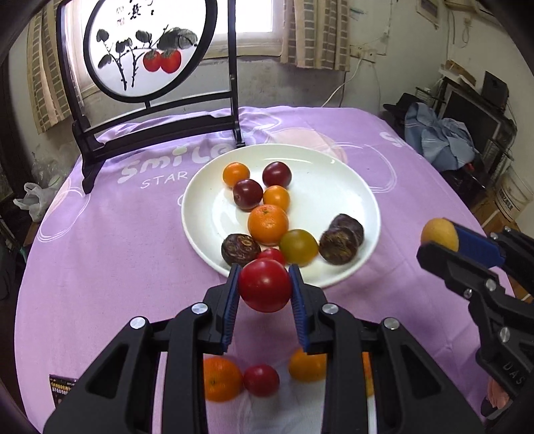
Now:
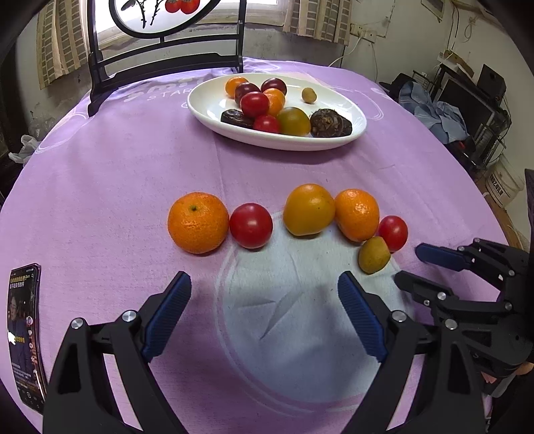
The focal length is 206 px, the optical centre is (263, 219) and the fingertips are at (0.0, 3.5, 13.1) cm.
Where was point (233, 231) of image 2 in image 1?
[246, 385]
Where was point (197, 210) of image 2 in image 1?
[216, 383]
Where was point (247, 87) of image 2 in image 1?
[246, 187]
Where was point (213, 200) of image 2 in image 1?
[228, 372]
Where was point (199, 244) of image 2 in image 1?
[221, 399]
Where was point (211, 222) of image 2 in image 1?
[229, 388]
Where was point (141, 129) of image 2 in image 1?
[140, 236]
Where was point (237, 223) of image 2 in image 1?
[249, 380]
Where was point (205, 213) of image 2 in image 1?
[223, 385]
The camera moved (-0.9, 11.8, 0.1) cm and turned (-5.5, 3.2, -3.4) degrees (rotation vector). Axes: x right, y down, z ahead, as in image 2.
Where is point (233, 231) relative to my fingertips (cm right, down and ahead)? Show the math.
Match in image 1: (246, 385)
Lens distortion: too large to triangulate
Estimated depth ~ 13.9 cm
Right of the camera = (x - centre x) * depth / focal length = (233 - 263) * 13.9 / 206 = -2.0 cm
Down from the camera = (y - centre y) * depth / focal length = (231 - 219) * 13.9 / 206 = 0.8 cm
Offset = (right, down, depth) - fingertips = (-2.0, 0.8, 13.9) - (0.0, 3.5, 13.1) = (-2.0, -2.7, 0.8) cm
Is that point where the fingertips would close? no
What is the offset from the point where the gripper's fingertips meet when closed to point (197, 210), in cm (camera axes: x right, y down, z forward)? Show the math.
Match in image 1: (216, 383)
Lens distortion: too large to triangulate
Estimated depth ~ 12.8 cm
Right of the camera ~ -4.3 cm
Down from the camera ~ -0.6 cm
Offset = (right, down, depth) - fingertips = (-4.3, -0.6, 12.8) - (0.0, 3.5, 13.1) = (-4.3, -4.1, -0.3) cm
Is that point where the fingertips would close? no
